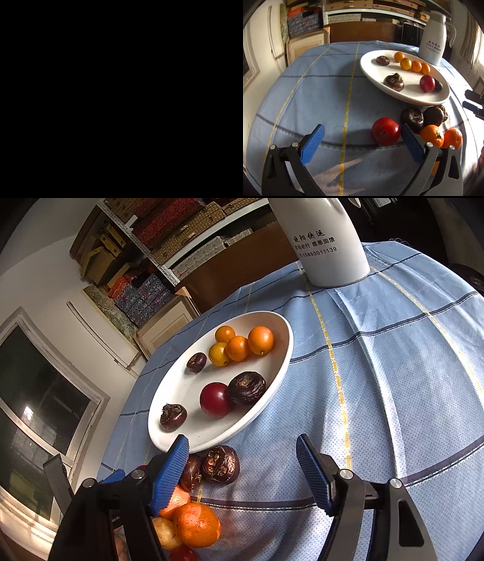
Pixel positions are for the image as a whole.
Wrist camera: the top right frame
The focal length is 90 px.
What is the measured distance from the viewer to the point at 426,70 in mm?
230

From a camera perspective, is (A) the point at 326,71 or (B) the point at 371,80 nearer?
(B) the point at 371,80

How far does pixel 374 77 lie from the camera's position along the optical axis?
214mm

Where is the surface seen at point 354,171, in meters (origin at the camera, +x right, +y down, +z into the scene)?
(-0.010, 0.095, 0.094)

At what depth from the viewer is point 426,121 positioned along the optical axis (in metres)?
0.13

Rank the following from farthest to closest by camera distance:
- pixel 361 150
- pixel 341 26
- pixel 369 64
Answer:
pixel 341 26
pixel 369 64
pixel 361 150

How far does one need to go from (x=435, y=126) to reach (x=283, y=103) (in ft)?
1.01

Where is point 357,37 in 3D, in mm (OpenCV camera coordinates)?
(-58, -745, 936)

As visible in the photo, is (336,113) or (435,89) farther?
(435,89)

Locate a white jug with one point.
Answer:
[433,42]

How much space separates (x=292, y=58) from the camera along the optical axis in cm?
90.3

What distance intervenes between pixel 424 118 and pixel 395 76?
3.74 inches

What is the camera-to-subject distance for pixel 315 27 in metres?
0.82

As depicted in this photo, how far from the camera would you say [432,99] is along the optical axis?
0.17 metres

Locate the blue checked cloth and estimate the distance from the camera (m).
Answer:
(318, 98), 0.180 m

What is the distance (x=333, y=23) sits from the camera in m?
0.79

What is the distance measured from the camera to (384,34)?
3.005 feet

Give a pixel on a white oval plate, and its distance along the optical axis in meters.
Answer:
[393, 92], 0.140 meters

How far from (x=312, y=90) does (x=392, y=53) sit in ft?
0.95

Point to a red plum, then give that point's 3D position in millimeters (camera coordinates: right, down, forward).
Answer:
(427,84), at (146, -34, 168)

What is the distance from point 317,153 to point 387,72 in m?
0.24
